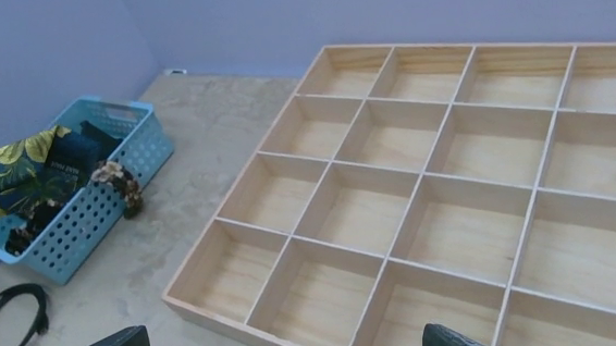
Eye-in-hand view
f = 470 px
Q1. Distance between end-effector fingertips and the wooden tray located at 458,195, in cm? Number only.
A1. 40.3

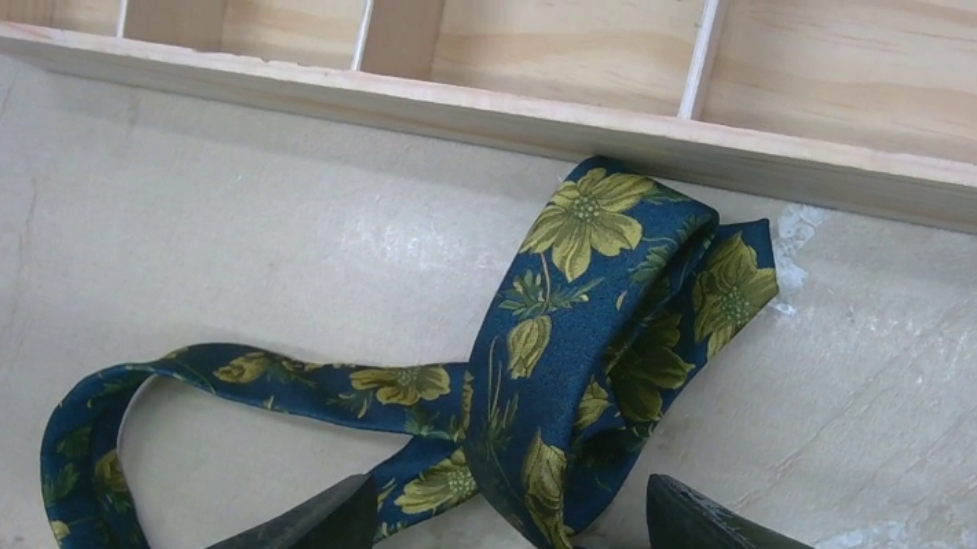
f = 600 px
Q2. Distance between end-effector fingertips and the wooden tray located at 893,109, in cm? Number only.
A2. 17.4

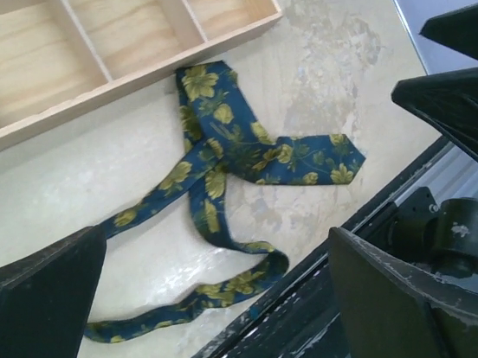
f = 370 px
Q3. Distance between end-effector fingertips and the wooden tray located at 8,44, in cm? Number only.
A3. 31.3

